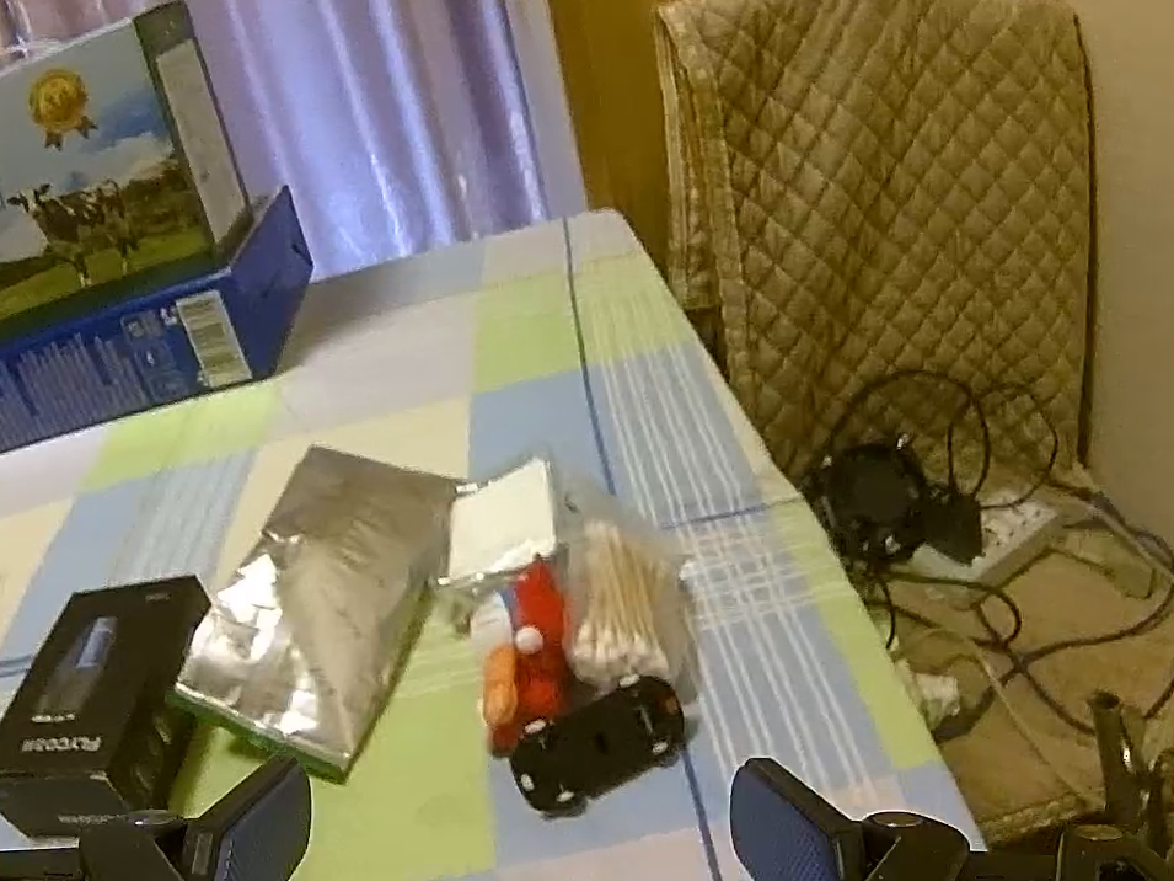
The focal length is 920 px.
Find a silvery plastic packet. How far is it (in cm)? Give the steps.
Pixel: (293, 655)
Edges: (246, 561), (412, 634)
Size in pixels = sqrt((412 - 246)^2 + (634 - 561)^2) = 181 px
True size ≈ 8.2 cm
Depth = focal length * true size / size in pixels = 920 * 8.2 / 181 = 41.7 cm
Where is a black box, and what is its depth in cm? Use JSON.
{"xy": [89, 743], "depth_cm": 34.4}
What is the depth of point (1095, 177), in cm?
71.8
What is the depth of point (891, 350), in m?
0.809
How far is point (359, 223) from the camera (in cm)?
159.2
